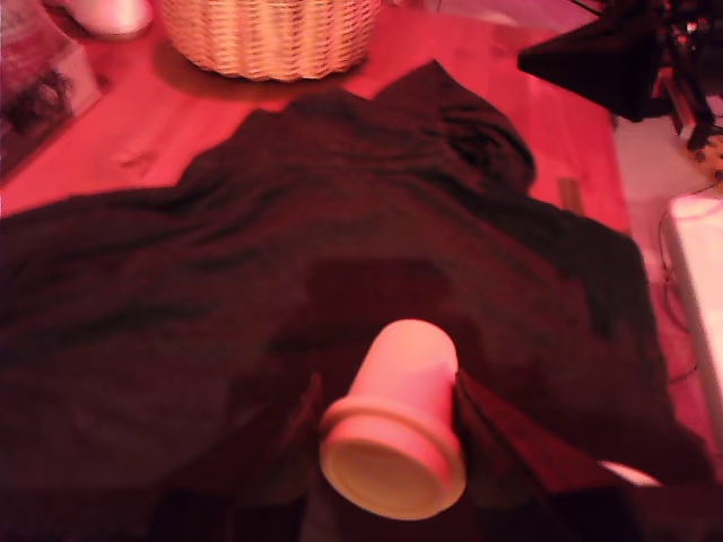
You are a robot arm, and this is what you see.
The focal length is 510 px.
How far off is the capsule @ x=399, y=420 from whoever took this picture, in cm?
Roughly 10.6 cm.
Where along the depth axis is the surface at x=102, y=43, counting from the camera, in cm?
I'd estimate 55.0 cm.
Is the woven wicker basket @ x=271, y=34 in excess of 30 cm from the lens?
yes
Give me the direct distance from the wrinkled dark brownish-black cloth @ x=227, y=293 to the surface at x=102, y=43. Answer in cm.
About 38.9 cm.
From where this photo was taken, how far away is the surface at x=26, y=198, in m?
Maybe 0.393 m.
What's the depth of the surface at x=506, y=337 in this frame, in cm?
Around 33.9 cm.
